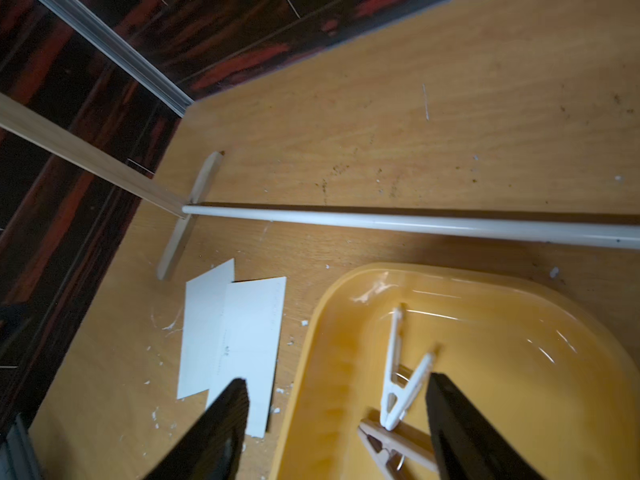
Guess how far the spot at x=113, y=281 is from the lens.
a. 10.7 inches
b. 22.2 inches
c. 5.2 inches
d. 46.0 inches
b.
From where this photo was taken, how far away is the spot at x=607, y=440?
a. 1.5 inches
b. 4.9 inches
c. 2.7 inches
b.
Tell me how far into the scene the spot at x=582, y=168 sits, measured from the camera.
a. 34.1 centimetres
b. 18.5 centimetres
b.
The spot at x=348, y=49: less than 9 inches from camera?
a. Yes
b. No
b.
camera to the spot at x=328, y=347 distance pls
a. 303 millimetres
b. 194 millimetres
b.
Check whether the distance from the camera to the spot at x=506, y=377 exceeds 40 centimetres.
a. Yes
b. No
b.
